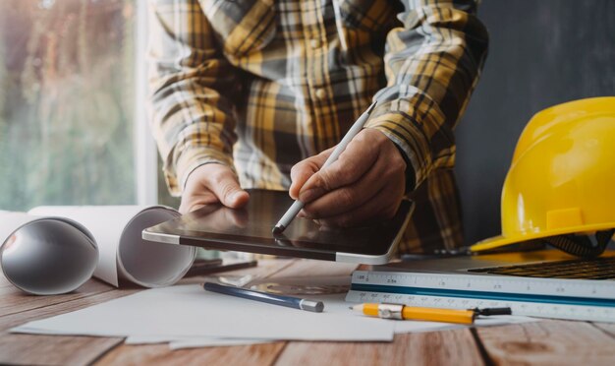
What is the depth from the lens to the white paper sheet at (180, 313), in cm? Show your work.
Opposite edges: (14, 328), (394, 335)
Physical size across the line of sight ≈ 34.1 cm
Size in pixels = √((394 - 14)² + (335 - 328)²) = 380 px
Focal length ≈ 600 px
Distance = focal length · physical size / size in pixels = 600 · 34.1 / 380 = 53.8 cm
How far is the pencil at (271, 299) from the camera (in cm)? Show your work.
Opposite edges: (202, 286), (324, 308)
Physical size across the line of sight ≈ 12.8 cm
Size in pixels = √((324 - 202)² + (308 - 286)²) = 124 px
Distance = focal length · physical size / size in pixels = 600 · 12.8 / 124 = 61.9 cm
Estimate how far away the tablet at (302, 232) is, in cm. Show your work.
Opposite edges: (143, 229), (396, 248)
Physical size across the line of sight ≈ 28.4 cm
Size in pixels = √((396 - 143)² + (248 - 229)²) = 254 px
Distance = focal length · physical size / size in pixels = 600 · 28.4 / 254 = 67.1 cm
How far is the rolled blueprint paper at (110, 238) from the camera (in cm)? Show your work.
Opposite edges: (29, 213), (178, 213)
Physical size across the line of sight ≈ 19.6 cm
Size in pixels = 178 - 29 = 149 px
Distance = focal length · physical size / size in pixels = 600 · 19.6 / 149 = 78.9 cm
